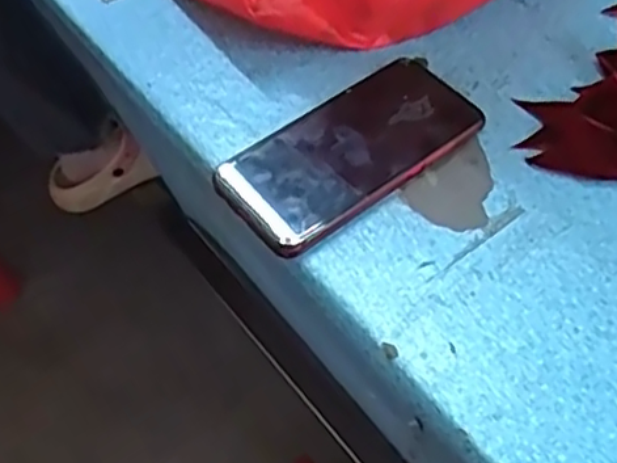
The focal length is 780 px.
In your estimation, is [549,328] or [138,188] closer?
[549,328]

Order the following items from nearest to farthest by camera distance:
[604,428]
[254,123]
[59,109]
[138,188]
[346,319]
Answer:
[604,428]
[346,319]
[254,123]
[59,109]
[138,188]

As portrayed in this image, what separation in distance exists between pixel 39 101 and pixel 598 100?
2.637 ft

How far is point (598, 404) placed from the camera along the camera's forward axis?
372 mm

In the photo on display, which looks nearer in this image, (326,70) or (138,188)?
(326,70)

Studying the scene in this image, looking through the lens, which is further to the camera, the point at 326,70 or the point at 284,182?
the point at 326,70

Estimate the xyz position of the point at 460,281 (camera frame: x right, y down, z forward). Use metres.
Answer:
(0.081, 0.027, 0.415)

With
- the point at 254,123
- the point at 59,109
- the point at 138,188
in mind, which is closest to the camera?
the point at 254,123

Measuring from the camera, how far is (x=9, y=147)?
3.685ft

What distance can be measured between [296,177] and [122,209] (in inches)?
32.86

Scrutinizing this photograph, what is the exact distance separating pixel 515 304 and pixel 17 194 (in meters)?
0.962

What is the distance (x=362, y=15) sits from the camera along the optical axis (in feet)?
1.651

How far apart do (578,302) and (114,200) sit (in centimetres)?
93.6

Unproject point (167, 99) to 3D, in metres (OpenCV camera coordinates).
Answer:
(-0.090, -0.084, 0.502)

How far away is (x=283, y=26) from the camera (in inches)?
19.34

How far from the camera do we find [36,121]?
1.093 metres

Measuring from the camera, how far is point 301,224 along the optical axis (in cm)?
42.7

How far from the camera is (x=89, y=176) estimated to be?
119.1 cm

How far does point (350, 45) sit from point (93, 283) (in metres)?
0.855

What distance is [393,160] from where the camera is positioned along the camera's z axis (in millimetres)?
455

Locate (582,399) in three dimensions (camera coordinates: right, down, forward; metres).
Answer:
(0.133, 0.082, 0.374)

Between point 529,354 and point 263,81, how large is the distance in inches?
9.52

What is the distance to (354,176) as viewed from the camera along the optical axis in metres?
0.447
